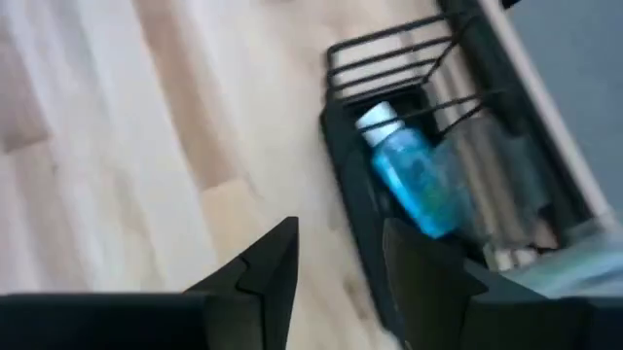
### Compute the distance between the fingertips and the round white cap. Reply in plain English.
Straight-line range from the fingertips to the round white cap: 10.4 cm.

